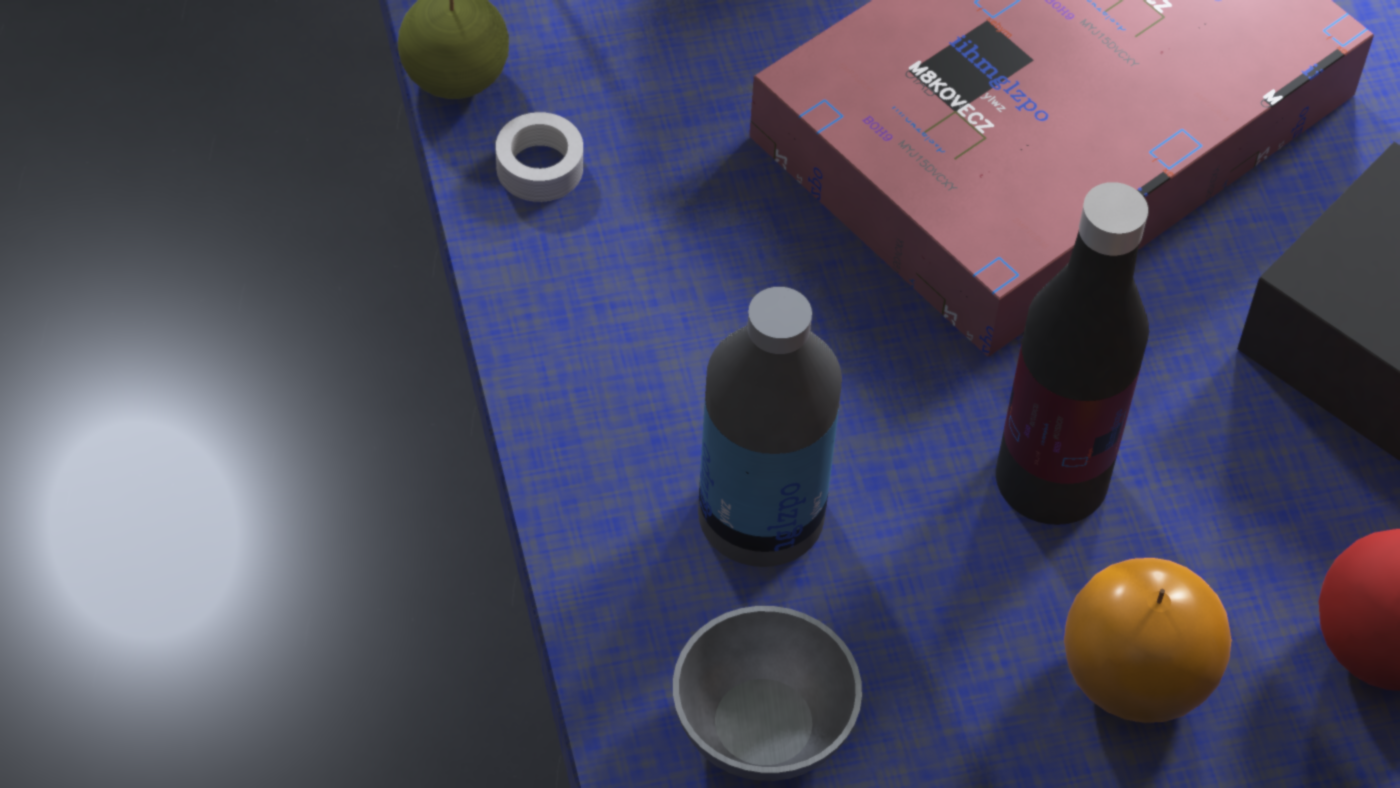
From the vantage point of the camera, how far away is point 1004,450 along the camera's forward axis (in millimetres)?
1585

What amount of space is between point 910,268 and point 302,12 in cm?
123.5

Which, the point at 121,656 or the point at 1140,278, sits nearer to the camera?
the point at 1140,278

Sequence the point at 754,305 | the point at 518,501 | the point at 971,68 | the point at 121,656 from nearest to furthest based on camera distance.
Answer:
1. the point at 754,305
2. the point at 518,501
3. the point at 971,68
4. the point at 121,656

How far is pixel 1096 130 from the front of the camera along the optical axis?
168.0 centimetres

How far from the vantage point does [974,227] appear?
163.9 cm

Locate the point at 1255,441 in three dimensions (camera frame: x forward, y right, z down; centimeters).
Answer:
(163.3, 29.6, 2.5)

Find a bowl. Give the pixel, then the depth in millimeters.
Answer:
(766, 692), 1533 millimeters

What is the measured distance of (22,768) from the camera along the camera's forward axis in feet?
7.682

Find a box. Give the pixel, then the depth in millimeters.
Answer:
(1038,123), 1681 millimeters

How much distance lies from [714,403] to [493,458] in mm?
185

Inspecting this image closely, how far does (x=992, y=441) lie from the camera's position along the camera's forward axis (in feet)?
5.340

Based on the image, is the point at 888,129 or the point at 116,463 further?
the point at 116,463

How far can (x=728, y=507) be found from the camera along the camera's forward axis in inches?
60.75

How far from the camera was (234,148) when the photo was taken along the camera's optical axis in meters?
2.688

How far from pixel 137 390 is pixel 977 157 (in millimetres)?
1077

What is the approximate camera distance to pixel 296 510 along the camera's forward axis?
2.480m

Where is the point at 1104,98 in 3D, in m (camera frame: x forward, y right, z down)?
(1.693, 0.223, -0.163)

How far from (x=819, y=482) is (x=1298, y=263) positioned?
29.2 cm
